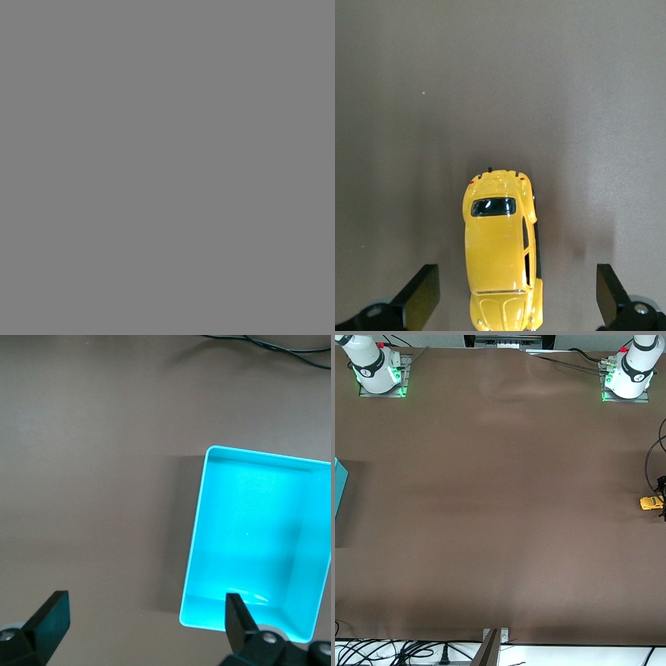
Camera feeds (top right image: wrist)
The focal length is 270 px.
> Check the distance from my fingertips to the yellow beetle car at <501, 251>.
approximately 2.3 cm
